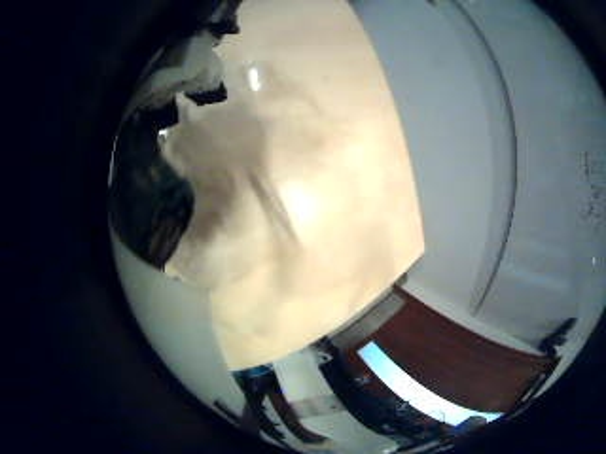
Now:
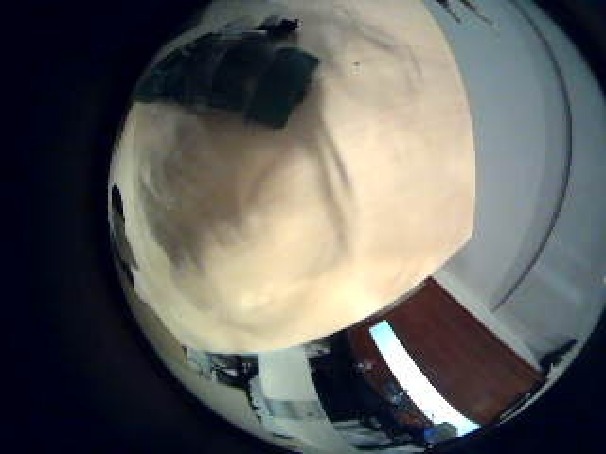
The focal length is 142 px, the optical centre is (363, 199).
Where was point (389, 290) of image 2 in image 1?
[373, 287]
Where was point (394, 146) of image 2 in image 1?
[371, 211]
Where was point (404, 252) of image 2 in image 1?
[379, 262]
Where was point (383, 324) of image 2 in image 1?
[371, 345]
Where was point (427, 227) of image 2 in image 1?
[390, 247]
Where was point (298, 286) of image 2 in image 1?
[326, 285]
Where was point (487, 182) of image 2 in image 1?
[445, 206]
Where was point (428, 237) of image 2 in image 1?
[392, 252]
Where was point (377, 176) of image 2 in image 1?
[364, 226]
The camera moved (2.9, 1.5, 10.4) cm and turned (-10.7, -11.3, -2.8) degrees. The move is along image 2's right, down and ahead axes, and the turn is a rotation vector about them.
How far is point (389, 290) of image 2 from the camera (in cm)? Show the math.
Match in image 1: (373, 287)
Lens distortion: too large to triangulate
Depth: about 13.0 cm
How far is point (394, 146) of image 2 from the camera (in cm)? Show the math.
Match in image 1: (371, 211)
Lens distortion: small
With the camera's turn undone = (371, 211) rotated by (10.7, 11.3, 2.8) degrees = (400, 185)
Disparity in y = 185 - 146 = 39 px
Pixels from centre = 185 - 199 = -14 px
Depth = (focal length * move down - pixels from centre * move ahead) / disparity = (142 * 1.5 - (-14) * 10.4) / 39 = (213 - (-145.6)) / 39 = 358.6 / 39 = 9.2 cm
